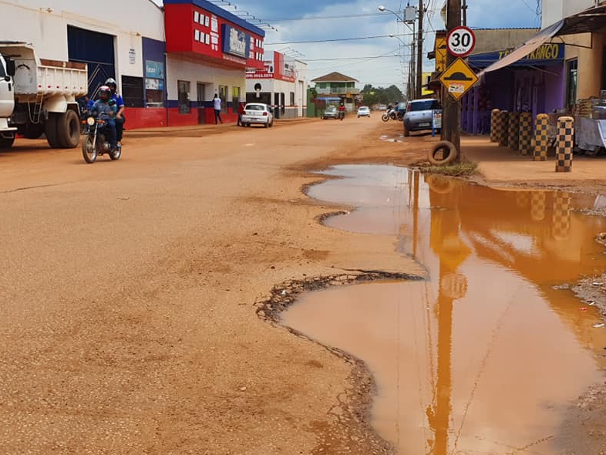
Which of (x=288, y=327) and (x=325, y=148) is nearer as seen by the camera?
(x=288, y=327)

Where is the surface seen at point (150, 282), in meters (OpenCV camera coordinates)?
(-1.23, 0.44, 6.18)

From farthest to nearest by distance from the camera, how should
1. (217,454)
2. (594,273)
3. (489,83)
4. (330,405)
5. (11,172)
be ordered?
1. (489,83)
2. (11,172)
3. (594,273)
4. (330,405)
5. (217,454)

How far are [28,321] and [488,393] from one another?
297cm

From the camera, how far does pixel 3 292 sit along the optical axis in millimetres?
5691

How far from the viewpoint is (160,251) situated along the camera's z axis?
7.37m

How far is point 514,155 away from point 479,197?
8999mm

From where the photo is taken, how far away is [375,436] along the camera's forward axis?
3.74 metres

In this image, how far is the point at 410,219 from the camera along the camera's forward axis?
10.1 meters

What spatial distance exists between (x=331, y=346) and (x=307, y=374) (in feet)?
2.05

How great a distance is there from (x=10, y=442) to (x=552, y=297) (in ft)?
14.6

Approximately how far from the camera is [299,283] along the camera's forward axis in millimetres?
6489

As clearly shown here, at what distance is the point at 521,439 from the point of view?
376 centimetres

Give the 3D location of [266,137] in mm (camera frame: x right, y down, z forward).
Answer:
(-1535, -3757, 32274)

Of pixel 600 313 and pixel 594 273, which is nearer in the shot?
pixel 600 313

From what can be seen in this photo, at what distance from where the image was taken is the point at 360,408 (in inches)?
160

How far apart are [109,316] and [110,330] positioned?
1.02 ft

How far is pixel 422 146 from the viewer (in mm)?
26150

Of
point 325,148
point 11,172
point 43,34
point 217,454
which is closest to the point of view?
point 217,454

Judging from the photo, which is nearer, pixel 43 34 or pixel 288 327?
pixel 288 327

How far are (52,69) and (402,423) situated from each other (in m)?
18.4

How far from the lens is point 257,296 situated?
5.99 m

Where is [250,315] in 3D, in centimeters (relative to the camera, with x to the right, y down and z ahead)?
(-37, 63, 548)
